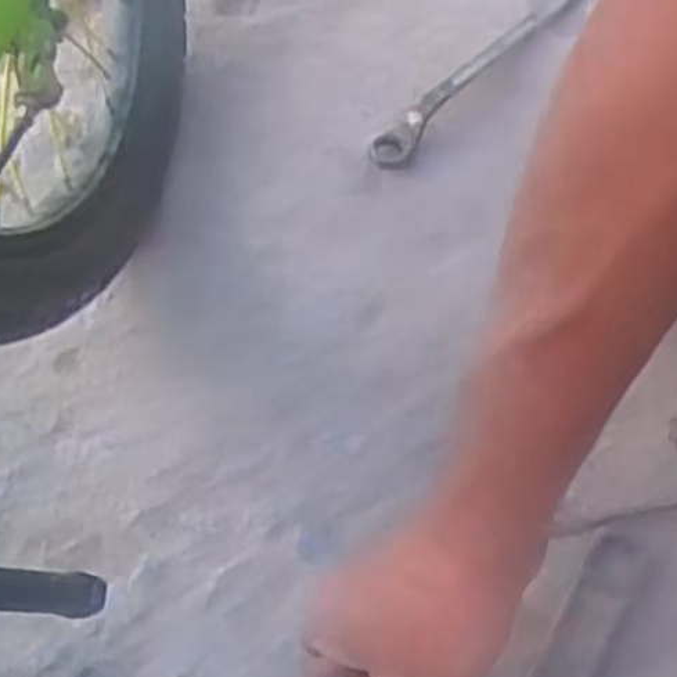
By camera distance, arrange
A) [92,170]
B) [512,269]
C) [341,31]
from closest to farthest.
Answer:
[512,269]
[92,170]
[341,31]

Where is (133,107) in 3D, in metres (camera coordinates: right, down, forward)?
(-0.119, -0.138, 0.631)

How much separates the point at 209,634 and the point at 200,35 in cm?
39.7

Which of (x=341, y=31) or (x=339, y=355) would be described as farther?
(x=341, y=31)

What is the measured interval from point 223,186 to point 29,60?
22.7 cm

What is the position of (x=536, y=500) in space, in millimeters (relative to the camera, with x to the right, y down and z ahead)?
(72, 59, 365)

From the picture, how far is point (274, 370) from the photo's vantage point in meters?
0.591

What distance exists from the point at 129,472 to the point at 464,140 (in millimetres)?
282

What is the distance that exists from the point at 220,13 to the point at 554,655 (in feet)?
1.574

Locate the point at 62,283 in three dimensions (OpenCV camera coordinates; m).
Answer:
(-0.132, -0.028, 0.528)

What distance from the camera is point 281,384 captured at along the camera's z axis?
58.6cm

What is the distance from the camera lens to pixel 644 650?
495 mm

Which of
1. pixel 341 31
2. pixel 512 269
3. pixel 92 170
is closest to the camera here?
pixel 512 269

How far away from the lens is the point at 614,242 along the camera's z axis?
0.298m

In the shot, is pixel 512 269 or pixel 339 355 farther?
pixel 339 355

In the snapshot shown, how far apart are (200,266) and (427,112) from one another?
170mm

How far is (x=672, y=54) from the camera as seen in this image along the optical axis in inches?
10.25

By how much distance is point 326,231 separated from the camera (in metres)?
0.634

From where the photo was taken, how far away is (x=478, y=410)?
34.8 cm

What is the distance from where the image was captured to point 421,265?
24.24 inches

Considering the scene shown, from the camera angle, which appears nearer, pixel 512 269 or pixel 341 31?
pixel 512 269

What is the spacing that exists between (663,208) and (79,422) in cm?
39.5

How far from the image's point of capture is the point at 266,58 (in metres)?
0.704
